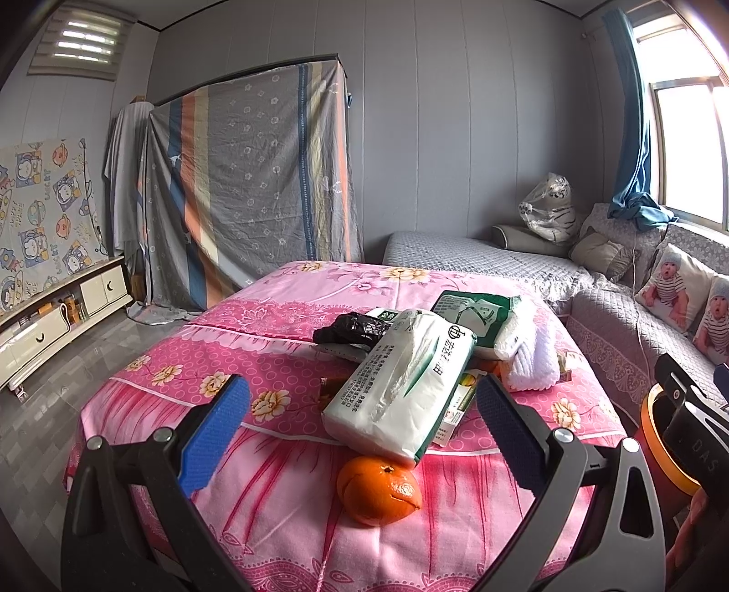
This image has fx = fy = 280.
Operator: What depth would a depth sensor at the camera report for pixel 156,247? Answer in a sentence.
Robot: I'd estimate 1.67 metres.
Operator: Given 0.71 metres, is pixel 130,349 nearer the camera than that? Return a boolean.
Robot: false
Operator: pixel 283,483 or pixel 392,493 nearer to camera
Tell me briefly.
Robot: Pixel 392,493, I think.
Operator: Is it the case that pixel 474,287 is closer to the camera than pixel 280,146? Return a boolean.
Robot: true
Operator: How far does the camera sit from pixel 514,129? Tell me briefly.
Robot: 1.67 metres, roughly.
Operator: Let me check the distance from pixel 280,146 to pixel 474,287. Tell me briefly.
Robot: Roughly 1.37 metres.
Operator: Can you measure pixel 130,349 to pixel 392,493? Tell me briefly.
Robot: Straight line: 1.94 metres.
